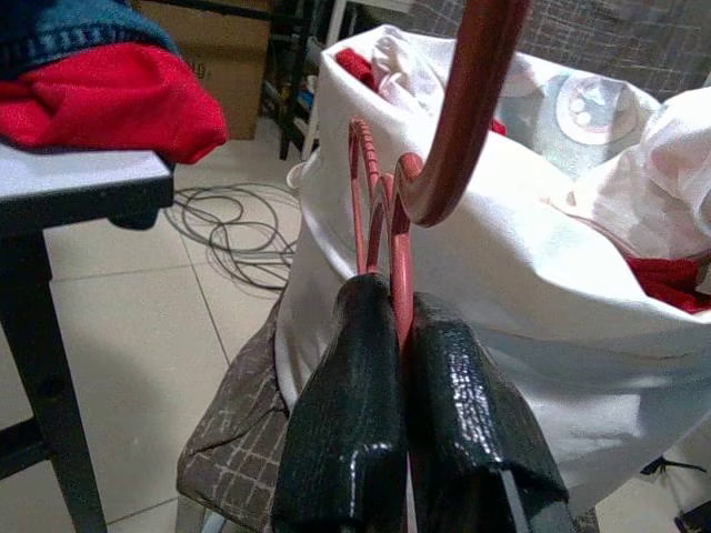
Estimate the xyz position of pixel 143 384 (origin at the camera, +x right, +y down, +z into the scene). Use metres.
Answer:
(-0.443, 0.240, 0.916)

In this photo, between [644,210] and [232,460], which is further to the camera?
[232,460]

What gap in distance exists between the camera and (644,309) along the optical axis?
0.202 meters

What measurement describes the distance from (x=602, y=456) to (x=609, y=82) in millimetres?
394

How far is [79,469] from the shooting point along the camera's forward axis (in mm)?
375

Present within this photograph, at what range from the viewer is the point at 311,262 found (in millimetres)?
381

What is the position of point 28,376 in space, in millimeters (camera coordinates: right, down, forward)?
(-217, 71, 292)

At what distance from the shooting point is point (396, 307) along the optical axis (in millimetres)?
82

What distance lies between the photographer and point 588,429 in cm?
27.1

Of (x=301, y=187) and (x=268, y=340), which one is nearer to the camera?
(x=301, y=187)

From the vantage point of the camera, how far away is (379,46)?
1.140 ft

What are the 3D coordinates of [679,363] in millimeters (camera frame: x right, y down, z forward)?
(165, 50, 231)

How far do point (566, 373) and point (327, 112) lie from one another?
0.231 meters

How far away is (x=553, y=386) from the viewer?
0.852 ft

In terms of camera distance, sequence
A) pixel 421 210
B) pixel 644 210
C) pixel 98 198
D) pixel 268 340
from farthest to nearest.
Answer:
1. pixel 268 340
2. pixel 644 210
3. pixel 98 198
4. pixel 421 210

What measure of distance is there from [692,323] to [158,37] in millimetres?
306

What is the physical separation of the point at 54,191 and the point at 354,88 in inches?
7.38

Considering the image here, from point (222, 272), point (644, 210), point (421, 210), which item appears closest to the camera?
point (421, 210)

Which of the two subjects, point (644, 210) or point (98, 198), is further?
point (644, 210)

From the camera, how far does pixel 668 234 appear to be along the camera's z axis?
0.903ft

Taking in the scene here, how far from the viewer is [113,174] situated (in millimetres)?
185

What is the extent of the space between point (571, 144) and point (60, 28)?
18.67 inches

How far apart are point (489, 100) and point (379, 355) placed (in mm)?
39
